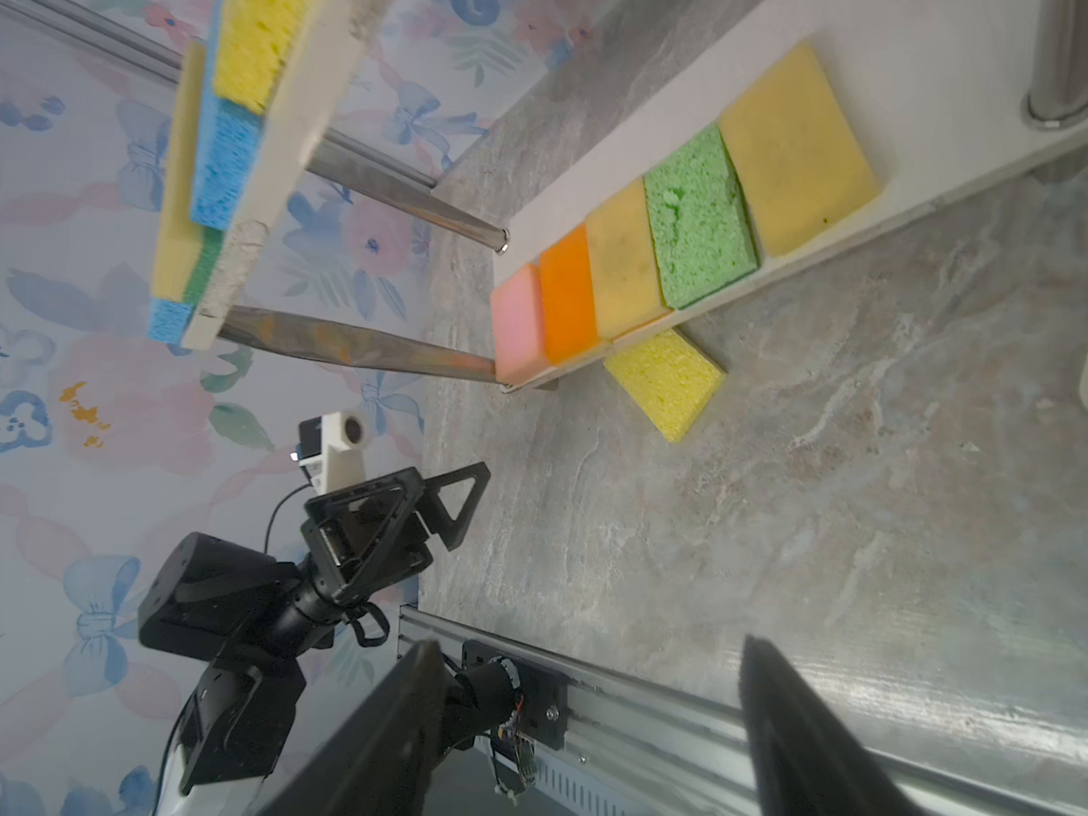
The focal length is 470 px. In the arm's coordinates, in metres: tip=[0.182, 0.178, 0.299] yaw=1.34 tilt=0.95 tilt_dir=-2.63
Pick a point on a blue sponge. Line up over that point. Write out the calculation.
Blue sponge: at (230, 126)
Spot straight below the gripper: (911, 546)
Error right in the image ≈ -0.147 m
Error up in the image ≈ 0.164 m
Image right, in the arm's axes = (cos(yaw), sin(yaw)) = (cos(1.34), sin(1.34)) = (0.229, 0.973)
Image up, in the arm's axes = (-sin(yaw), cos(yaw)) = (-0.973, 0.229)
Move = error right × image right + error up × image up = -0.147 × (0.229, 0.973) + 0.164 × (-0.973, 0.229) = (-0.193, -0.105) m
New position = tip + move = (0.182, 0.178) + (-0.193, -0.105) = (-0.011, 0.073) m
Length of the move = √((-0.193)² + (-0.105)²) = 0.220 m
Lined up already (within 0.02 m)? 0.220 ≥ 0.02, so no
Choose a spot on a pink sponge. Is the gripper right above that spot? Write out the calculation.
Pink sponge: at (516, 299)
Spot straight below the gripper: (911, 546)
Error right in the image ≈ -0.315 m
Error up in the image ≈ 0.217 m
Image right, in the arm's axes = (cos(yaw), sin(yaw)) = (cos(1.34), sin(1.34)) = (0.229, 0.973)
Image up, in the arm's axes = (-sin(yaw), cos(yaw)) = (-0.973, 0.229)
Move = error right × image right + error up × image up = -0.315 × (0.229, 0.973) + 0.217 × (-0.973, 0.229) = (-0.283, -0.257) m
New position = tip + move = (0.182, 0.178) + (-0.283, -0.257) = (-0.101, -0.079) m
Length of the move = √((-0.283)² + (-0.257)²) = 0.382 m
Lined up (within 0.02 m)? 0.382 ≥ 0.02, so no
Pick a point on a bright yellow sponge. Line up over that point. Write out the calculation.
Bright yellow sponge: at (669, 377)
Spot straight below the gripper: (911, 546)
Error right in the image ≈ -0.179 m
Error up in the image ≈ 0.132 m
Image right, in the arm's axes = (cos(yaw), sin(yaw)) = (cos(1.34), sin(1.34)) = (0.229, 0.973)
Image up, in the arm's axes = (-sin(yaw), cos(yaw)) = (-0.973, 0.229)
Move = error right × image right + error up × image up = -0.179 × (0.229, 0.973) + 0.132 × (-0.973, 0.229) = (-0.169, -0.144) m
New position = tip + move = (0.182, 0.178) + (-0.169, -0.144) = (0.013, 0.034) m
Length of the move = √((-0.169)² + (-0.144)²) = 0.222 m
Lined up already (within 0.02 m)? 0.222 ≥ 0.02, so no
